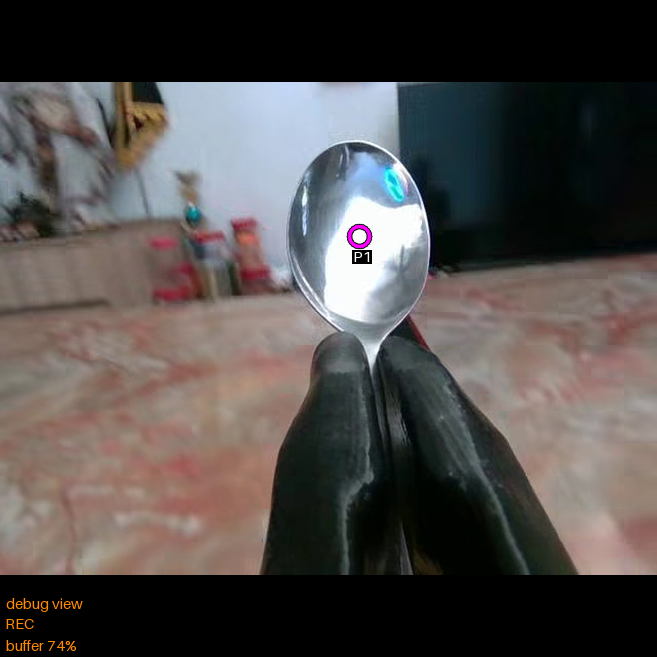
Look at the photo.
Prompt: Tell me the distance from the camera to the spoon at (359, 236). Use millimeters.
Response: 117 mm.

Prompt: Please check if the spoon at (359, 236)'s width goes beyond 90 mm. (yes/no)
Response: No.

